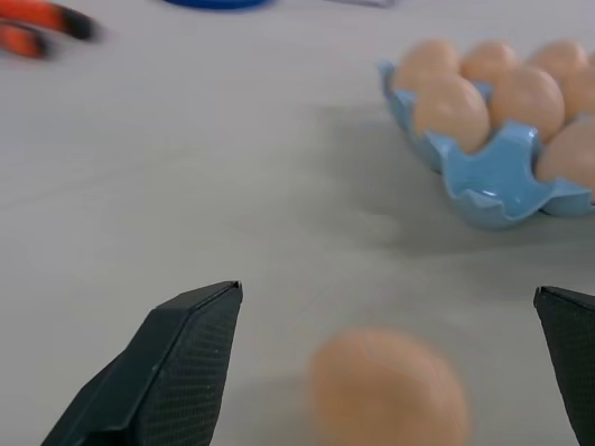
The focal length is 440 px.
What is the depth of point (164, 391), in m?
0.063
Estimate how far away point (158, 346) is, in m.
0.067
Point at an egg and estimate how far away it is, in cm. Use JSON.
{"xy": [387, 398], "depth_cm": 12.1}
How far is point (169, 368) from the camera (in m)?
0.065
